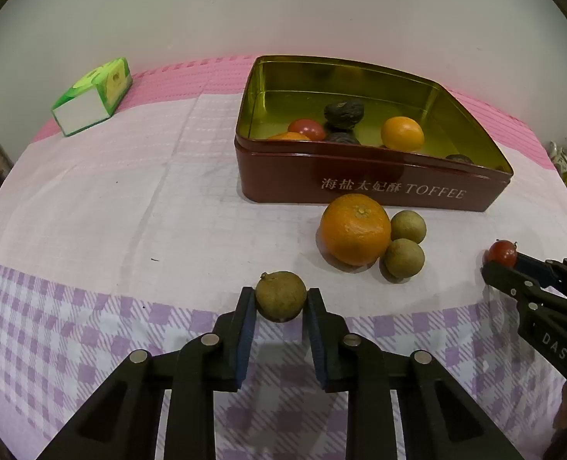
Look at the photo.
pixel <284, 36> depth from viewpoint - 30.5 centimeters.
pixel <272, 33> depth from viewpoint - 30.0 centimeters.
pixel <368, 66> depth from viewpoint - 22.2 centimeters.
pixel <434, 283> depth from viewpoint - 13.5 centimeters.
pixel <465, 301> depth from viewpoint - 12.7 centimeters.
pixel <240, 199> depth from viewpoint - 16.6 centimeters.
